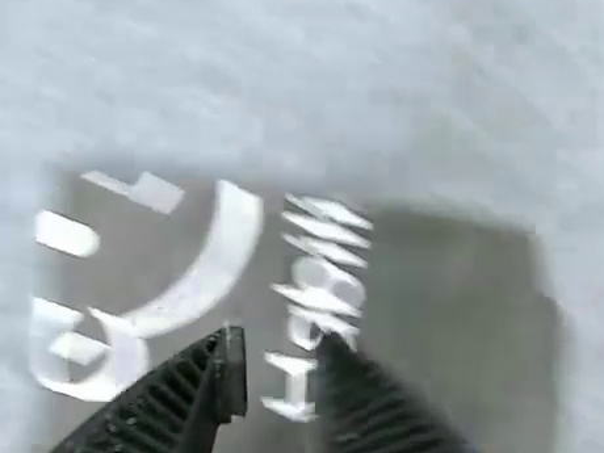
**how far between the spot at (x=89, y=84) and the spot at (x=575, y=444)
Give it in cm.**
22.1 cm

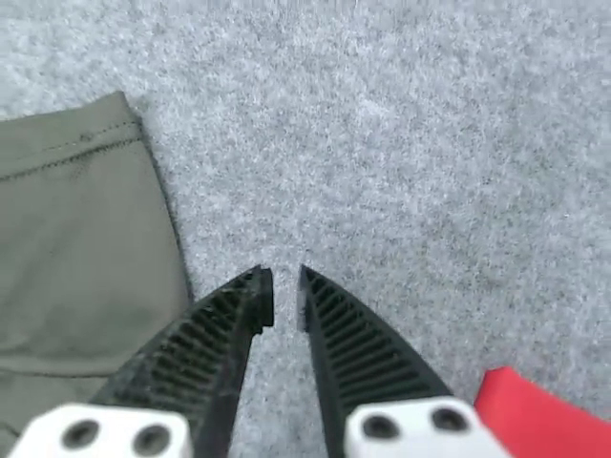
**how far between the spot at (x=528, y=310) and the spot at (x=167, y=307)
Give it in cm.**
14.6 cm

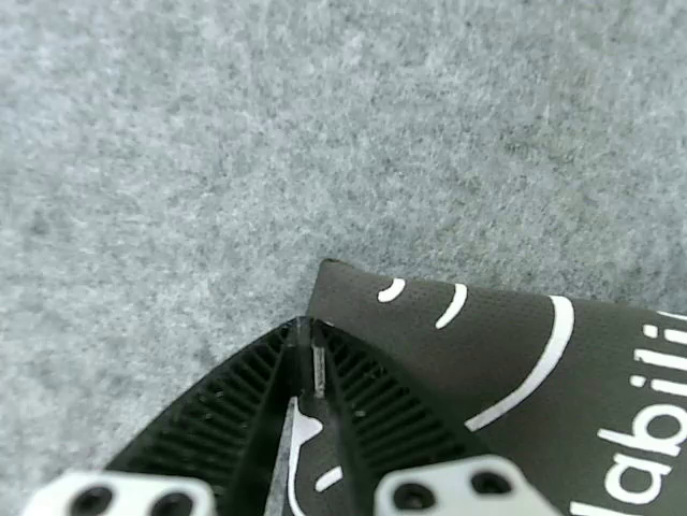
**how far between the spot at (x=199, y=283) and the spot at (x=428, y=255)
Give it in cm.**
6.0 cm

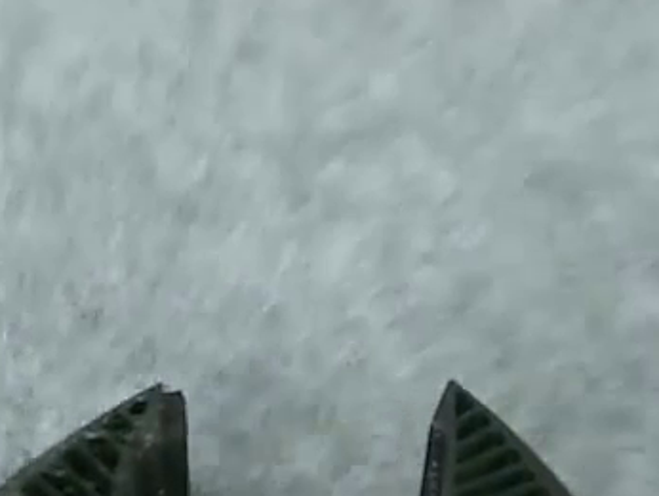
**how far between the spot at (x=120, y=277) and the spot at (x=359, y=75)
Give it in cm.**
5.8 cm

